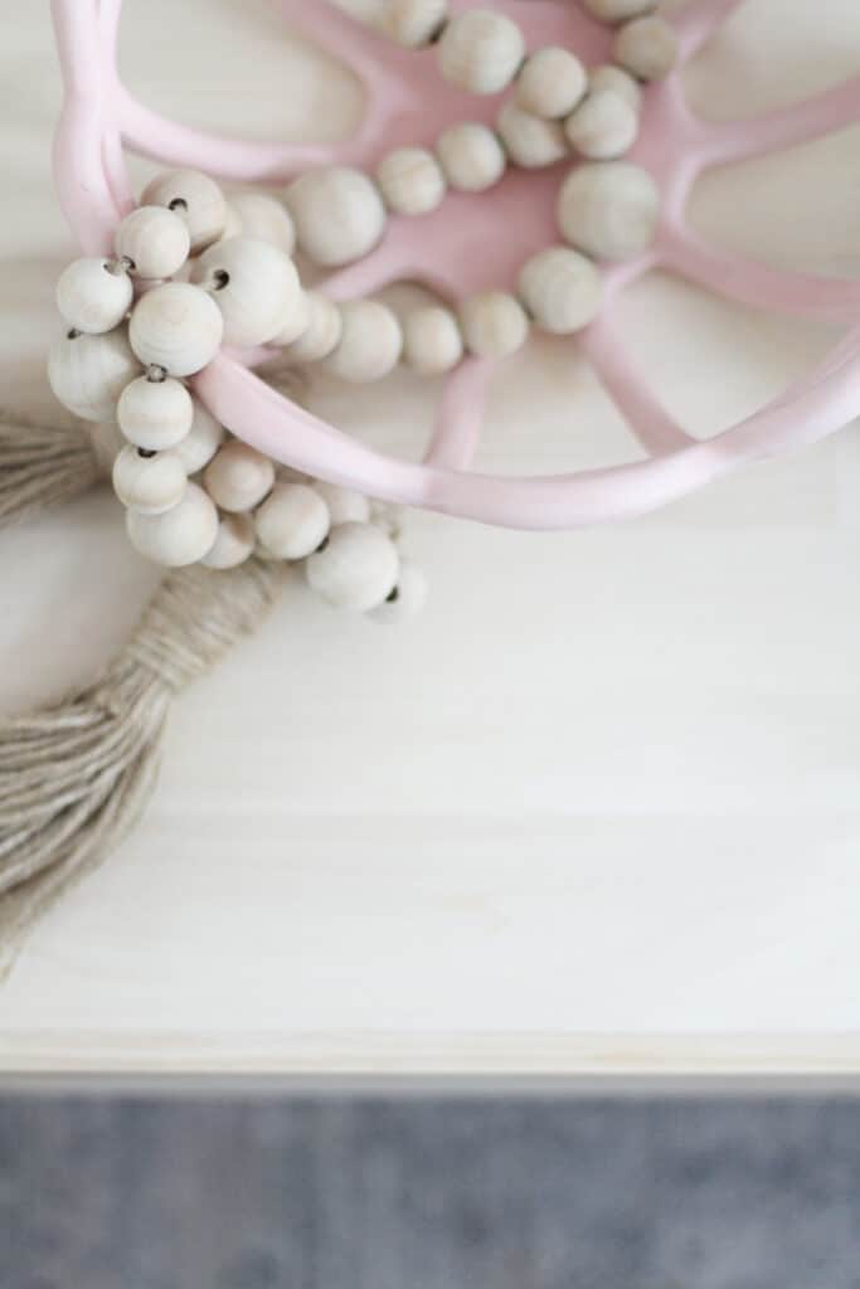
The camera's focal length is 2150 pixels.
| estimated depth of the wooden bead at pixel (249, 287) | 19.5 inches. |
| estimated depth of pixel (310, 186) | 22.8 inches. |
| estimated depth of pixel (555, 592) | 23.1 inches. |
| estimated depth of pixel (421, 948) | 22.4 inches. |
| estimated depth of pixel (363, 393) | 23.5 inches. |
